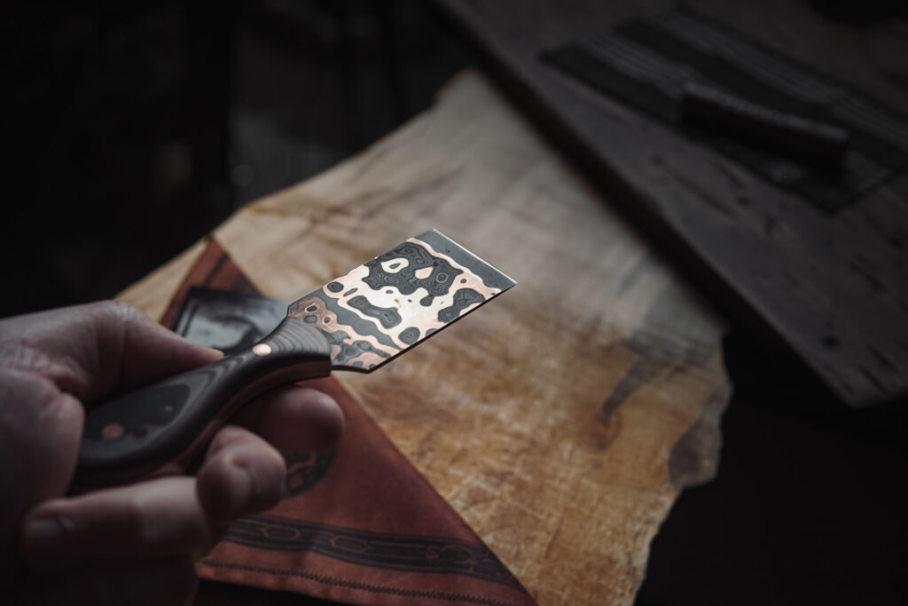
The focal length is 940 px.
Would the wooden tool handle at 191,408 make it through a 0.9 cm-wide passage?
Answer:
No.
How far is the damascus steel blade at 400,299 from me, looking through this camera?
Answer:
Estimated at 31.1 cm.
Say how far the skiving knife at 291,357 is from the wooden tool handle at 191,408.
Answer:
3.3 cm or so.
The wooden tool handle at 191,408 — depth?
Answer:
I'd say 27.3 cm.
